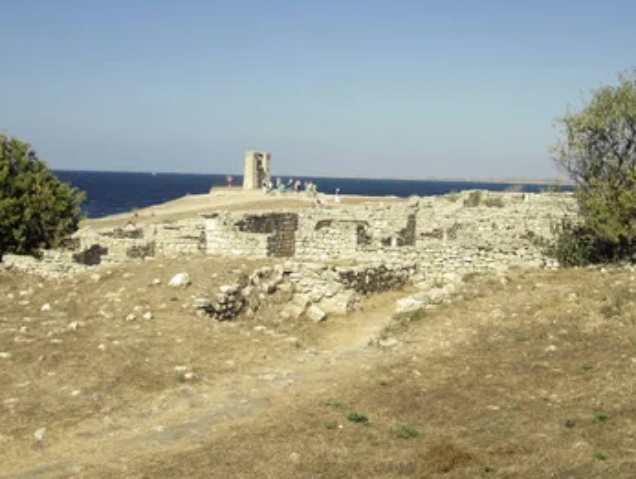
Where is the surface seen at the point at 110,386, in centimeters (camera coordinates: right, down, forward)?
(-335, 237, 1146)

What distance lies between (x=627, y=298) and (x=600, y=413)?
5887mm

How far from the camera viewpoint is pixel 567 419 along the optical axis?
9213mm

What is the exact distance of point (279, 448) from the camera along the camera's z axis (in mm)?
8884

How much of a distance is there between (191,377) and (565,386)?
5.94 m

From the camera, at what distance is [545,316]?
14293mm

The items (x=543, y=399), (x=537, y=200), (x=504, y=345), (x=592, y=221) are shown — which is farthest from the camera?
(x=537, y=200)

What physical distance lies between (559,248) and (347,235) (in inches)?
240

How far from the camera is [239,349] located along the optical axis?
1363 cm

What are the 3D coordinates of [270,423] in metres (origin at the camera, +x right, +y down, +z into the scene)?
(-0.67, 2.54, 9.91)

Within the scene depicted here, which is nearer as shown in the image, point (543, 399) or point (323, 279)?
point (543, 399)

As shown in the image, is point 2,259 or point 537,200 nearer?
point 2,259

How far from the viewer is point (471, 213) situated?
29436 mm

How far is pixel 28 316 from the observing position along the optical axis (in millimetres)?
15394

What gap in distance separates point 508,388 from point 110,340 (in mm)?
7336

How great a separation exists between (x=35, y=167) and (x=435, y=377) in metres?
22.6

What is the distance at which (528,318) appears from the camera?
566 inches

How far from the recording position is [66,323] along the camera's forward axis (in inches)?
577

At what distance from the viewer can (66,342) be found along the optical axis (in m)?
13.5

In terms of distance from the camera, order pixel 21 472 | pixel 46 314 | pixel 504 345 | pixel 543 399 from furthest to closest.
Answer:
pixel 46 314, pixel 504 345, pixel 543 399, pixel 21 472

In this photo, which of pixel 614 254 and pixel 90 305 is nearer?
pixel 90 305

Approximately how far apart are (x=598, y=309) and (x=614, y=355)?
252cm

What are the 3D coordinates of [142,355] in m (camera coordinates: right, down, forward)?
(-3.19, 2.09, 12.86)
